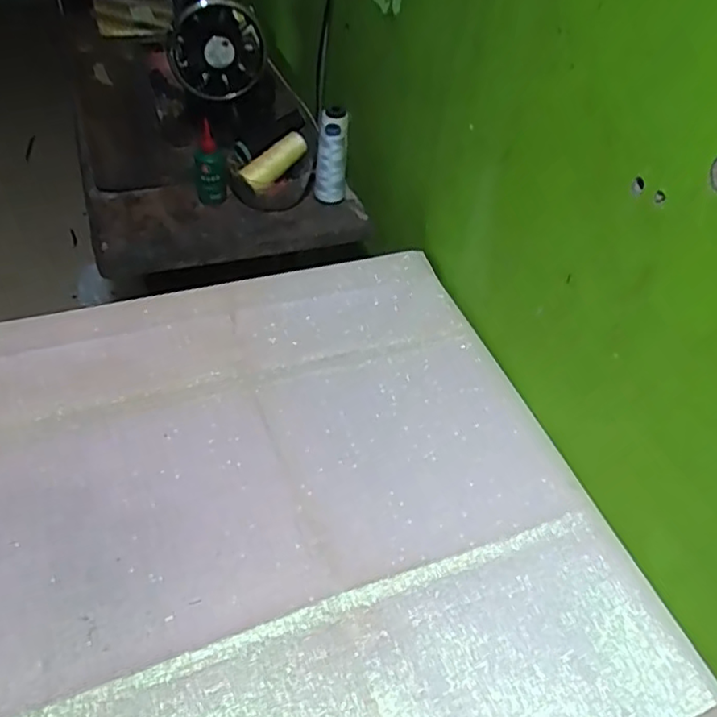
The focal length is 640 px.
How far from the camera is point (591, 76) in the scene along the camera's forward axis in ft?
1.855

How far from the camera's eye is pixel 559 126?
2.043 feet

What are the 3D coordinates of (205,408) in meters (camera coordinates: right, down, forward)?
(-0.165, 0.054, 0.688)

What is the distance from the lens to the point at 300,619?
53.9cm

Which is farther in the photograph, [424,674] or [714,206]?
[424,674]

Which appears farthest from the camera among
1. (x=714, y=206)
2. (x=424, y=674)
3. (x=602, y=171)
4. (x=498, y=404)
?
(x=498, y=404)

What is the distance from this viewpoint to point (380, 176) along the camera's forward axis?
1.097 metres

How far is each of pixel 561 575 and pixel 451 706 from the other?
0.159 metres

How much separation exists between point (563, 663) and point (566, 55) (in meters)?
0.531

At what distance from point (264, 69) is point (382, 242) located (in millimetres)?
319

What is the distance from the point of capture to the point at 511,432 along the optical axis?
2.279ft

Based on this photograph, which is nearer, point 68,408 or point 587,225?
point 587,225

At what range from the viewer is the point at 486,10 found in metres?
0.667

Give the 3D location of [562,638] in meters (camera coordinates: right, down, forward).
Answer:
(0.176, 0.241, 0.547)

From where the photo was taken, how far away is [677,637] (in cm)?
55.1

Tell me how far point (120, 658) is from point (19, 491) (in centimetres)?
19.7

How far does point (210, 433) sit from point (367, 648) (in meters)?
0.264

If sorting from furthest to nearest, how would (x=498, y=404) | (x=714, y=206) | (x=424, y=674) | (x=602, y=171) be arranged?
(x=498, y=404) > (x=602, y=171) > (x=424, y=674) > (x=714, y=206)

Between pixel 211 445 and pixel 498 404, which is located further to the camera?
pixel 498 404

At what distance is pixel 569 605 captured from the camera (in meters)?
0.568

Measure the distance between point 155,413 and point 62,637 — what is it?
23.4 cm

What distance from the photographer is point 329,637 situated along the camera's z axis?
1.740ft

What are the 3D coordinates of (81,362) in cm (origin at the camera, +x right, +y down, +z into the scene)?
(-31.1, 0.4, 71.4)
